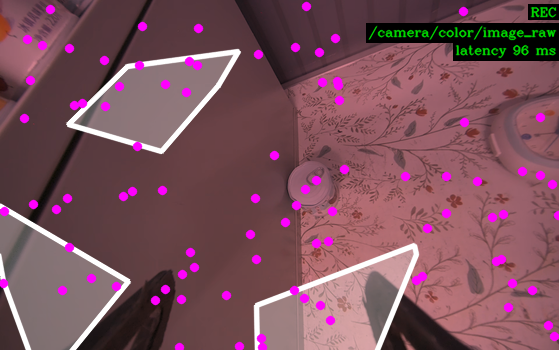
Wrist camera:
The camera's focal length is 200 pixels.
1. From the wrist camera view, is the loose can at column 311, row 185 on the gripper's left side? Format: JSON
{"value": false}
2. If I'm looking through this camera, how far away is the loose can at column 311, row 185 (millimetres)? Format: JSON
{"value_mm": 321}
